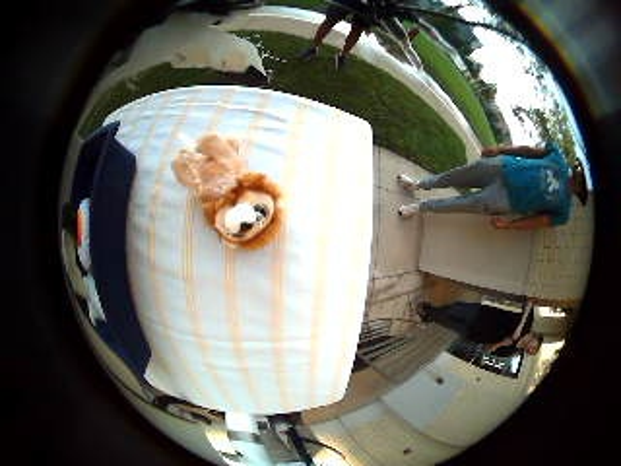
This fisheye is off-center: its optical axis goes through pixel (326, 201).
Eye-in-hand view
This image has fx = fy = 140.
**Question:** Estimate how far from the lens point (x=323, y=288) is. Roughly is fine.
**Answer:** 22 cm

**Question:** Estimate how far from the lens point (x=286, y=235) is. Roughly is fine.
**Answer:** 20 cm

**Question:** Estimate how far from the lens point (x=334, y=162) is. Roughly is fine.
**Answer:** 24 cm

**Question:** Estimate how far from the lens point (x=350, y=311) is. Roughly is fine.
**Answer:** 24 cm

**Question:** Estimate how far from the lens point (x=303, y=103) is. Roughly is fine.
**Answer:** 22 cm

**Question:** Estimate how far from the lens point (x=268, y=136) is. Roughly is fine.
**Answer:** 20 cm

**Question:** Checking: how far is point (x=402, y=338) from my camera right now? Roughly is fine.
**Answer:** 49 cm

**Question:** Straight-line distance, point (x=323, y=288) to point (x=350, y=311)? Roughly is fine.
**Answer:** 8 cm

